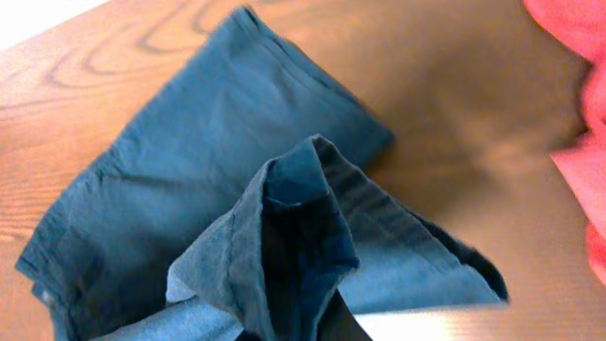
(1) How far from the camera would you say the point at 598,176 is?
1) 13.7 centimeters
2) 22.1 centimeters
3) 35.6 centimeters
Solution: 2
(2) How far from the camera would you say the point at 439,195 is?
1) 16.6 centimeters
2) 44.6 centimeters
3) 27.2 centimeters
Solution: 3
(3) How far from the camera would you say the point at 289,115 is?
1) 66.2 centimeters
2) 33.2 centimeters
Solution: 2
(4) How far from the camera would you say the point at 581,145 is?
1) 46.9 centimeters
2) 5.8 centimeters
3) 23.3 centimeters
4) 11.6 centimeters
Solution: 3
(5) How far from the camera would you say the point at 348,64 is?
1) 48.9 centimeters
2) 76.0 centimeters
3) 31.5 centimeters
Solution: 3
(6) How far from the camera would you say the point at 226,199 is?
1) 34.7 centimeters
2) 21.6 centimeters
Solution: 1
